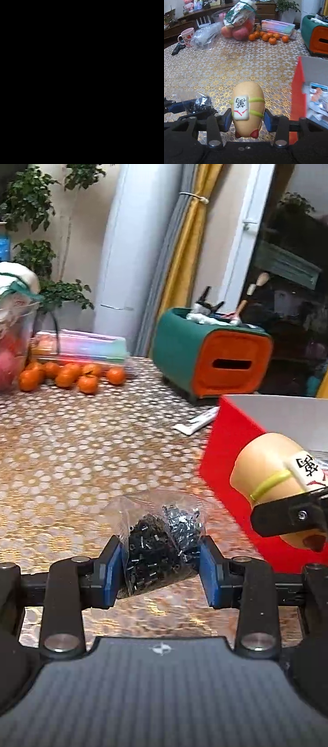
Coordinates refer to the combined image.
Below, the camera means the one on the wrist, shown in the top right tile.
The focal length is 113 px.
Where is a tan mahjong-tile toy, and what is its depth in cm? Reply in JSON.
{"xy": [247, 106], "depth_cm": 12.2}
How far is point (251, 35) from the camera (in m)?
0.514
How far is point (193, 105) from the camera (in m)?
0.158
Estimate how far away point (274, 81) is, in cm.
35.4
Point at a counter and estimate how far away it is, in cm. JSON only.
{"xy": [236, 66], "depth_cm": 41.8}
